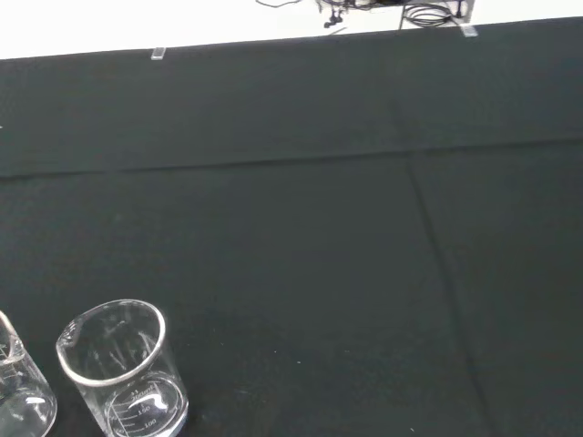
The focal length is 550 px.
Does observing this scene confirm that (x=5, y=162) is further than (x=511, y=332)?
Yes

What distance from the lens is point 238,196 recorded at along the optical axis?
611 mm

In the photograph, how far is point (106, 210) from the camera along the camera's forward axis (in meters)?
0.60

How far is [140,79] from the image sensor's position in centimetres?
82.3

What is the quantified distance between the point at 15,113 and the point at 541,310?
0.69 metres

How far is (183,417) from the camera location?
410mm

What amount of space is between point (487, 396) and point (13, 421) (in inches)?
13.77

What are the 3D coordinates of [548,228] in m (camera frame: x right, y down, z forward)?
(0.249, 0.009, 0.548)

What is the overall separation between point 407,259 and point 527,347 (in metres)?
0.13

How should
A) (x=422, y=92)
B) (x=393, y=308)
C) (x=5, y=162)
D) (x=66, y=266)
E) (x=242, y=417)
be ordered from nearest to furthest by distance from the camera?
(x=242, y=417)
(x=393, y=308)
(x=66, y=266)
(x=5, y=162)
(x=422, y=92)

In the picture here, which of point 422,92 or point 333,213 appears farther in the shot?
point 422,92

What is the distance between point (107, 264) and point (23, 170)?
0.695 ft

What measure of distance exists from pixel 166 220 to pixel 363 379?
0.889 feet

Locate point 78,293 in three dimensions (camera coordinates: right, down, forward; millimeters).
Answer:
(-199, 69, 517)

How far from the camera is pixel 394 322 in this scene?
18.64 inches

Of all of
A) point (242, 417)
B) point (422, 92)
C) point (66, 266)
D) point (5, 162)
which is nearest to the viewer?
point (242, 417)

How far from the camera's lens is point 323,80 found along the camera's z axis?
0.79 meters

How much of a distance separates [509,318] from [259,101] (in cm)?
44.1

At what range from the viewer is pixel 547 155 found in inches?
25.07

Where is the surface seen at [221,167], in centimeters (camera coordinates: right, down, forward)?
(-8.5, -6.2, 65.2)

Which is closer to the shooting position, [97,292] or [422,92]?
[97,292]

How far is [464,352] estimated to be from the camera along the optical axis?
1.472 feet

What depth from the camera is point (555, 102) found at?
0.72 m
